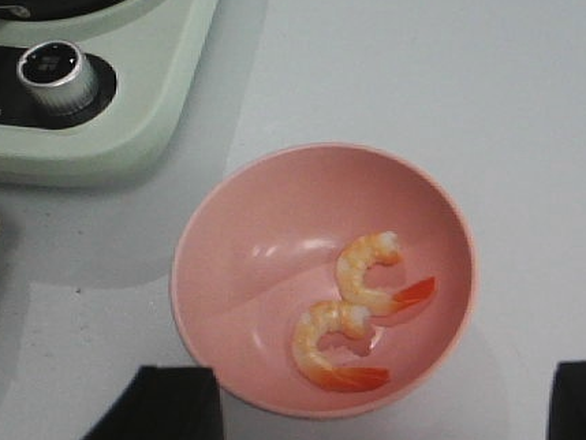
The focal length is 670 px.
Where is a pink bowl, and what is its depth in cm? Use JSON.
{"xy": [258, 248], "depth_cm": 34.0}
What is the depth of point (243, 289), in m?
0.334
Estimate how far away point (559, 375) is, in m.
0.108
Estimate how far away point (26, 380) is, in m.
0.334
